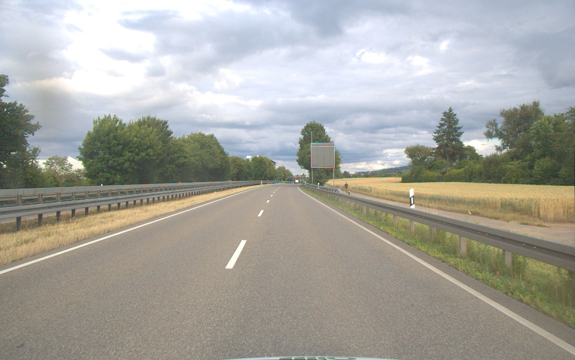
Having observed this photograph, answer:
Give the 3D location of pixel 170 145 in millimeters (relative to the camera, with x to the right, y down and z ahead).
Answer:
(-19340, -4722, 76925)

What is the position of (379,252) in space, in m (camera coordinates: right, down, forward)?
(1.83, 1.51, 10.15)

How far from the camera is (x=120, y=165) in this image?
225 feet

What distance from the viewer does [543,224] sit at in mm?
22769

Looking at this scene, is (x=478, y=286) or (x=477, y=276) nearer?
(x=478, y=286)

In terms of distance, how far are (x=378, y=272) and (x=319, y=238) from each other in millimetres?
4403

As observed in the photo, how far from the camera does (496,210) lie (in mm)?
28577

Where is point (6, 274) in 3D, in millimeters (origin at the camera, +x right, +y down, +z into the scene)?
(-4428, 1431, 7497)

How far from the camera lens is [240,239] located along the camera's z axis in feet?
39.8

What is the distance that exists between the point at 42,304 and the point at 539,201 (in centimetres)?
2633

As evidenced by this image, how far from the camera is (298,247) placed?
10737 mm

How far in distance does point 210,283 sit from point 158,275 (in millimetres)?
1041

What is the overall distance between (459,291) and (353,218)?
39.2 ft

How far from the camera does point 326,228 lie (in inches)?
592

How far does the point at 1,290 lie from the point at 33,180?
37.8 meters

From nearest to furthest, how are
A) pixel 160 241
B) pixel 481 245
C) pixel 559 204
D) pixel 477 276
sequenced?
pixel 477 276, pixel 481 245, pixel 160 241, pixel 559 204

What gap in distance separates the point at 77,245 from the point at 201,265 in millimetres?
3876

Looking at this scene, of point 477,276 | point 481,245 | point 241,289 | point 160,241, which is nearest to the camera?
point 241,289

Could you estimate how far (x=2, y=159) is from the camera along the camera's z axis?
34.2m

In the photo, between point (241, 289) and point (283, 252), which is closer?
point (241, 289)

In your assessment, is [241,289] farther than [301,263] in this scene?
No

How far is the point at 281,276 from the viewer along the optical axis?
7.55 metres

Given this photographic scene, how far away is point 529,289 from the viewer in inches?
260
